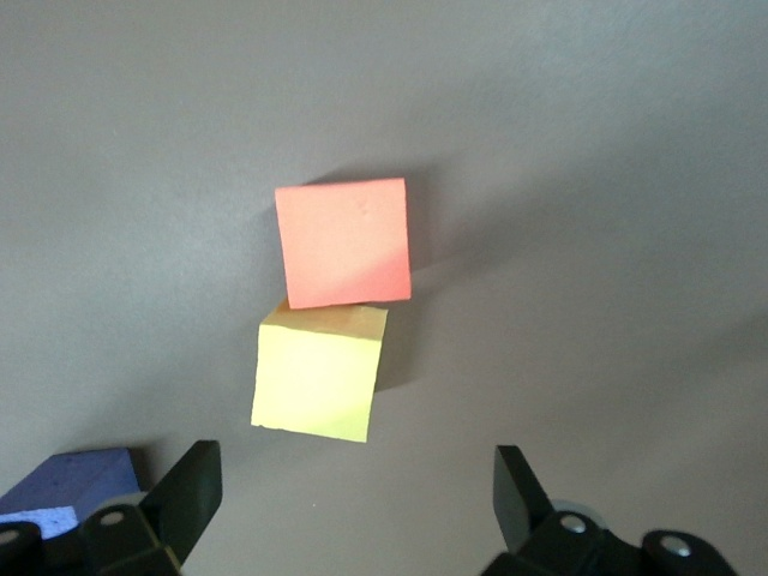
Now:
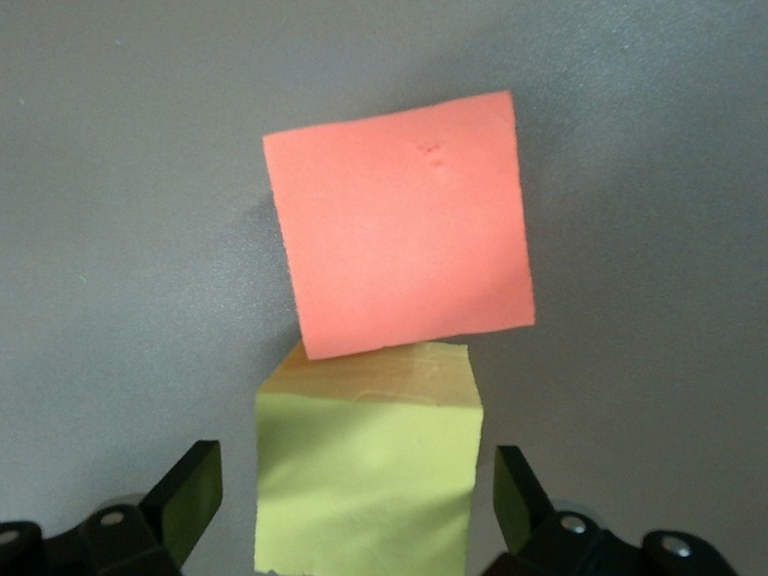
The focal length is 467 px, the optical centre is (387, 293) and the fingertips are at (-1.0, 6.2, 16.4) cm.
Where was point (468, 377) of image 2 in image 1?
[380, 326]
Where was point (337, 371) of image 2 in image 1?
[306, 316]
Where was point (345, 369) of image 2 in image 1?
[310, 315]
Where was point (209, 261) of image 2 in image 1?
[229, 243]
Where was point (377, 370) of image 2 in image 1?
[328, 318]
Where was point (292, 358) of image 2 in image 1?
[280, 307]
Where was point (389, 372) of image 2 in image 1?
[335, 320]
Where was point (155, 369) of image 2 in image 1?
[187, 310]
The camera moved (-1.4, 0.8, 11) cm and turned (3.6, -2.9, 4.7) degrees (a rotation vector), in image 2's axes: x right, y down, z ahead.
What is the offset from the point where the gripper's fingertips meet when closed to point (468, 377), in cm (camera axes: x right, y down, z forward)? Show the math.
Match in image 1: (380, 326)
Lens distortion: small
Corrected for the turn = (380, 326) rotated by (-3.6, 2.9, -4.7) degrees = (408, 355)
Shift in x = 408 - 468 = -60 px
Pixels from centre = 408 - 387 = 21 px
Depth = (focal length × move right - pixels from centre × move ahead) / shift = (467 × (-1.4) - 21 × 11) / (-60) = (-653.8 - 231) / (-60) = -884.8 / (-60) = 14.7 cm
Right of the camera = (x - centre x) × depth / focal length = (468 - 387) × 14.7 / 467 = 2.5 cm
Down from the camera = (y - centre y) × depth / focal length = (377 - 293) × 14.7 / 467 = 2.6 cm
Offset = (right, down, depth) - fingertips = (2.5, 2.6, 14.7) - (-1.0, 6.2, 16.4) = (3.5, -3.6, -1.7) cm
Is that point where the fingertips would close? no
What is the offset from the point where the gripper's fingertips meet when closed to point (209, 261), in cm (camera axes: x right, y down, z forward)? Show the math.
Match in image 1: (229, 243)
Lens distortion: small
Corrected for the turn = (229, 243) rotated by (-3.6, 2.9, -4.7) degrees = (253, 285)
Shift in x = 253 - 209 = 44 px
Pixels from centre = 253 - 387 = -134 px
Depth = (focal length × move right - pixels from centre × move ahead) / shift = (467 × (-1.4) - (-134) × 11) / 44 = (-653.8 - (-1474)) / 44 = 820.2 / 44 = 18.6 cm
Right of the camera = (x - centre x) × depth / focal length = (209 - 387) × 18.6 / 467 = -7.1 cm
Down from the camera = (y - centre y) × depth / focal length = (261 - 293) × 18.6 / 467 = -1.3 cm
Offset = (right, down, depth) - fingertips = (-7.1, -1.3, 18.6) - (-1.0, 6.2, 16.4) = (-6.1, -7.5, 2.2) cm
Is that point where the fingertips would close? no
